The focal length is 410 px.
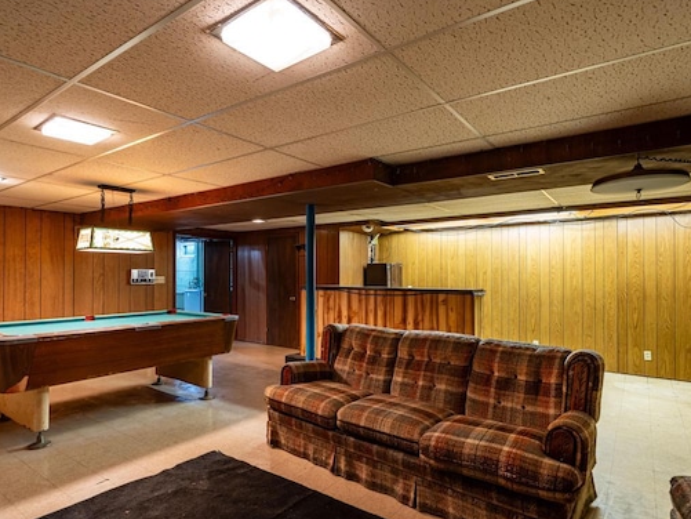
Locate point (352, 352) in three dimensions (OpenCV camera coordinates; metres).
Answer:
(0.05, 0.79, 3.51)

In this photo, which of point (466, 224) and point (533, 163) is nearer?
point (533, 163)

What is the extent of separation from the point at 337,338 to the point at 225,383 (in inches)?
86.8

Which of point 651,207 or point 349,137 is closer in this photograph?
point 349,137

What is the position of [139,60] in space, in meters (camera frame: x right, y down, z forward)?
(-0.87, -0.84, 1.72)

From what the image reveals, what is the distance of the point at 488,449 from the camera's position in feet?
7.01

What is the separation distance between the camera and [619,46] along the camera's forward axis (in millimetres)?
1690

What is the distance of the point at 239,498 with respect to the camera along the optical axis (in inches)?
97.6

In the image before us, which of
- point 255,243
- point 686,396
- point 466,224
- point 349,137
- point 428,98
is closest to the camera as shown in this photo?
point 428,98

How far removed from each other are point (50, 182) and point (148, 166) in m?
1.40

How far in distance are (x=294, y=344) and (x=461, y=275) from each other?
10.8 ft

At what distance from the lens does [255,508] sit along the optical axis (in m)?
2.39

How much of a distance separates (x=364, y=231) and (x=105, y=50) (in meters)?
6.06

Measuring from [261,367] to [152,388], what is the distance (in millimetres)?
1601

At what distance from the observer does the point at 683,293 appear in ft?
18.1

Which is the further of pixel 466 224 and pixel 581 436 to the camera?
pixel 466 224

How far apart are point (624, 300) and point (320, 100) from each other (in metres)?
5.62

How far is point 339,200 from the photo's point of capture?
4.24 meters

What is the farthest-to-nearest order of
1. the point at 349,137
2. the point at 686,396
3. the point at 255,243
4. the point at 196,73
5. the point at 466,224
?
the point at 255,243
the point at 466,224
the point at 686,396
the point at 349,137
the point at 196,73

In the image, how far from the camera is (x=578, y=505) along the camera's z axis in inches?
85.3

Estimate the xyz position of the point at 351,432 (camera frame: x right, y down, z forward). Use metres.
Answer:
(0.03, 1.12, 2.68)

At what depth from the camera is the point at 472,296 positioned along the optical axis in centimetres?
492

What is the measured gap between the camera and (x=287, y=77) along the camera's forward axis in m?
1.90
